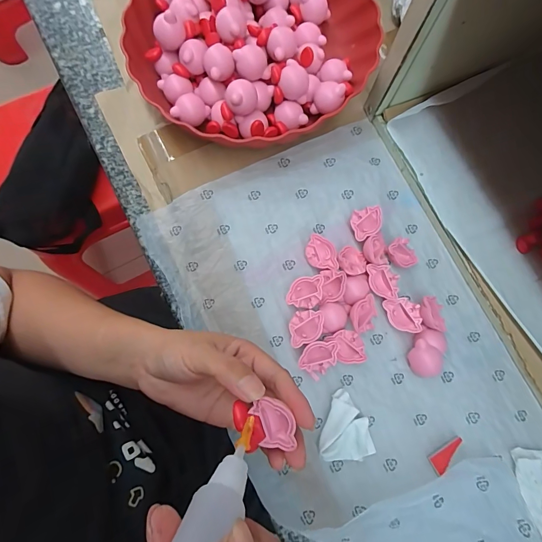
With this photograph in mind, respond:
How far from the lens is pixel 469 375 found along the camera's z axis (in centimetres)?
31.2

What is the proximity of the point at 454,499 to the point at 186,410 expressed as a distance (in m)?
0.216

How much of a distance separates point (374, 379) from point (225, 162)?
25.0 cm

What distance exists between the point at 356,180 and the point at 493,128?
0.477 ft

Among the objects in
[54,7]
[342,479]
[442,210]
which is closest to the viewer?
[342,479]

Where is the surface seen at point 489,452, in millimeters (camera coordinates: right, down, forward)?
(183, 153, 291)

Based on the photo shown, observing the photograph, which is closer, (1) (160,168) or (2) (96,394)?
(2) (96,394)

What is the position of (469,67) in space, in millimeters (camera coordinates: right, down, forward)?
(197, -201, 342)

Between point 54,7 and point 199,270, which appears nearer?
point 199,270

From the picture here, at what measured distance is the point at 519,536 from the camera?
26.5cm

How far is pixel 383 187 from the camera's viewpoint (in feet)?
1.140

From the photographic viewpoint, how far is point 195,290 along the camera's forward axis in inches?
12.70

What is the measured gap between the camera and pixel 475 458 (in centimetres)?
28.1

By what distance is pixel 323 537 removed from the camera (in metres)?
0.259

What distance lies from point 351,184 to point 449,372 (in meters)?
0.198

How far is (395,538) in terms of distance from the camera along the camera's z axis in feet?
0.860

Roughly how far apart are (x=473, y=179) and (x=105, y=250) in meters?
1.046

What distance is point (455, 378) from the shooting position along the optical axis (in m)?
0.312

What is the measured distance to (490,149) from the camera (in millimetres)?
342

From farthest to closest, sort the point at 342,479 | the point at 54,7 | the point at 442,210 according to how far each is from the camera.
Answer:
the point at 54,7 > the point at 442,210 > the point at 342,479

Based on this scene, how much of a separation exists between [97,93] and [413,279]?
14.84 inches

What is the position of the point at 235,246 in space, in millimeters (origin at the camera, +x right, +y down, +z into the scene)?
(-34, -23, 327)
